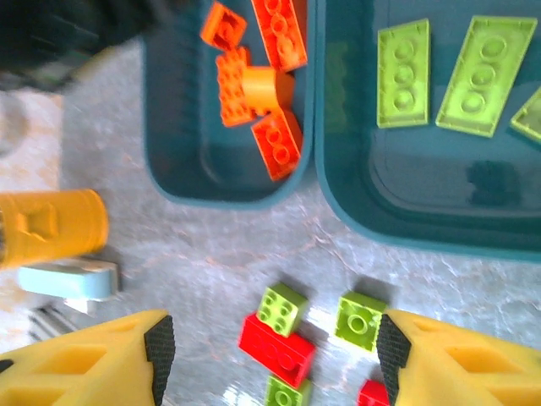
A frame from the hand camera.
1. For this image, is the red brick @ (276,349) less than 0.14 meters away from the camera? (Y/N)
N
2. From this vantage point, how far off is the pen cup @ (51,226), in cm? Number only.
38.1
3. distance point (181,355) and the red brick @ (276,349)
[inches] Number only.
6.1
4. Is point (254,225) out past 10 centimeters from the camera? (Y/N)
Y
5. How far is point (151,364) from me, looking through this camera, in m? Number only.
0.079
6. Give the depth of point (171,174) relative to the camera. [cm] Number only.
29.6
